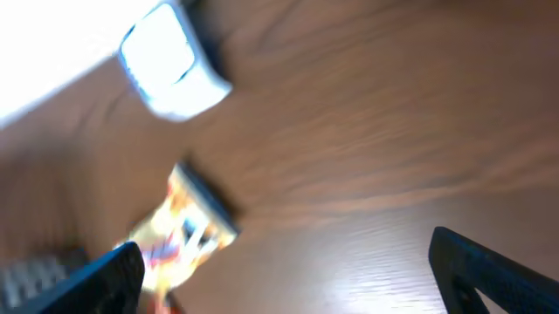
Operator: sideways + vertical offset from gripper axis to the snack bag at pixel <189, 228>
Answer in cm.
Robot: Shift 11.6cm to the left and 16.8cm down.
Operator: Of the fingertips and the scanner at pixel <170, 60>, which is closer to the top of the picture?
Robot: The scanner at pixel <170, 60> is closer to the top edge than the fingertips.
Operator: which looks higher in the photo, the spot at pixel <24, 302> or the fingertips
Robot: The fingertips are higher in the photo.
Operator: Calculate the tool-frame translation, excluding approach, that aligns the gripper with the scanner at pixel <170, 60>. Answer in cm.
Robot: The gripper should go 13.0cm to the left and 3.5cm up.
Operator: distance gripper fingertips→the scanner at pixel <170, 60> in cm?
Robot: Distance is 31.4cm.
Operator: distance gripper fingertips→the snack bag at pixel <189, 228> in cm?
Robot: Distance is 30.3cm.
